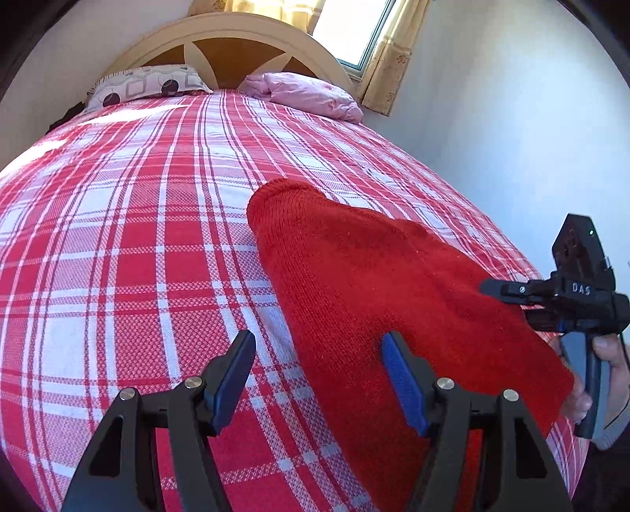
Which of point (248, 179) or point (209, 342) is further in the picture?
point (248, 179)

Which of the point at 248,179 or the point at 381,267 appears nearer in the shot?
the point at 381,267

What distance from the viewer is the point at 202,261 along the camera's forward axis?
0.171 m

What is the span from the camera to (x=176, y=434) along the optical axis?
47mm

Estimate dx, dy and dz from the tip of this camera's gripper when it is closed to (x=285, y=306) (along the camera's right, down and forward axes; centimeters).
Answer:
(-1.8, -1.4, 1.0)

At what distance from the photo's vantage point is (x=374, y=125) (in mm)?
1797

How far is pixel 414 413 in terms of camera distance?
69 mm

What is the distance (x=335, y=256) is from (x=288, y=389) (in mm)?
88

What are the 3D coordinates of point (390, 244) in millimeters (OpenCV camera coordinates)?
(60, -22, 193)

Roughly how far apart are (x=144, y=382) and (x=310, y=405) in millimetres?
93

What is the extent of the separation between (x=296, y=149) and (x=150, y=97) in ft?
3.068

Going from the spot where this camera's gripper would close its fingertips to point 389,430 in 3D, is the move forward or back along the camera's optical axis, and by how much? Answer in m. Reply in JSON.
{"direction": "back", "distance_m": 0.036}

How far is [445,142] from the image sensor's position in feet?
4.157

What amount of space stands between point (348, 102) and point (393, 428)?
1.358 meters

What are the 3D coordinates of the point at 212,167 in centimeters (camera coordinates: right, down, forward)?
(-14.6, -14.6, 29.6)

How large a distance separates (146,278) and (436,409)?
18.3 centimetres

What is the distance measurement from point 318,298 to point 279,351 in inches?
1.61

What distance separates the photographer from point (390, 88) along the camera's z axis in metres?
1.366

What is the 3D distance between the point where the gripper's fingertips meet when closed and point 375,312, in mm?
35

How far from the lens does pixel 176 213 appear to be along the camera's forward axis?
20.1 cm

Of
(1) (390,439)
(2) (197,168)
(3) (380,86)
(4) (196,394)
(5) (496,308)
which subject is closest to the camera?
(4) (196,394)

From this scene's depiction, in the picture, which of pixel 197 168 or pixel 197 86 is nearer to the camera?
pixel 197 168

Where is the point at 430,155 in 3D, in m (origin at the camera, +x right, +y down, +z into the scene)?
(0.765, -0.785, 1.388)

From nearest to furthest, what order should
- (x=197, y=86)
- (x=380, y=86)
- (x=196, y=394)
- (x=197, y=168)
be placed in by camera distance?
1. (x=196, y=394)
2. (x=197, y=168)
3. (x=197, y=86)
4. (x=380, y=86)

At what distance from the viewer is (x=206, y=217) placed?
0.688 feet

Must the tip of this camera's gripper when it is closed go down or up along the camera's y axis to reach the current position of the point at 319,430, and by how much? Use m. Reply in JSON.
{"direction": "down", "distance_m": 0.050}

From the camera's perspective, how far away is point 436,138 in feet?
4.349
